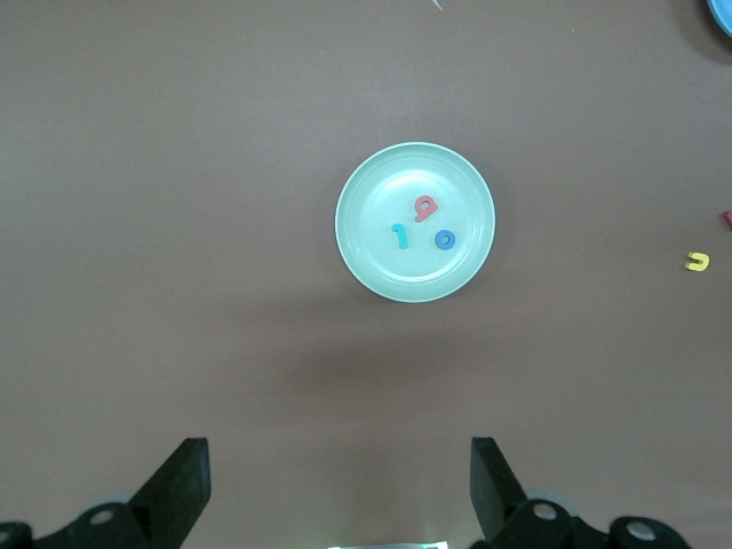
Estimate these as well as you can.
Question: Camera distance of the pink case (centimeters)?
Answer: No pink case visible.

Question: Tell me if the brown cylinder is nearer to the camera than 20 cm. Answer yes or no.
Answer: Not in this picture.

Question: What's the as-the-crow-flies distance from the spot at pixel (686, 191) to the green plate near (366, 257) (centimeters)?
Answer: Around 42.1 cm.

